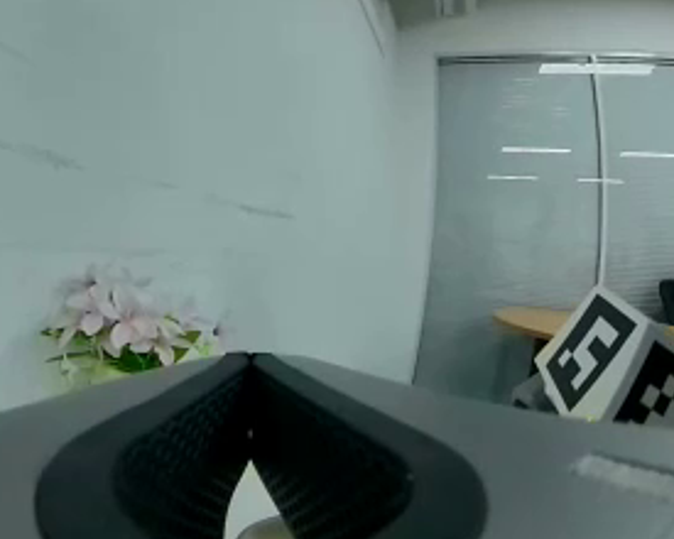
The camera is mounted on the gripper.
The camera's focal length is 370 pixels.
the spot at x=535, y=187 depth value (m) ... 2.40
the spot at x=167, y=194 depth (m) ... 0.53
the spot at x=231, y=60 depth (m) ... 0.62
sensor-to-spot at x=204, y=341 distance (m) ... 0.45
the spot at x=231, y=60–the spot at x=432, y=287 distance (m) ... 2.26
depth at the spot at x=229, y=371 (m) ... 0.10
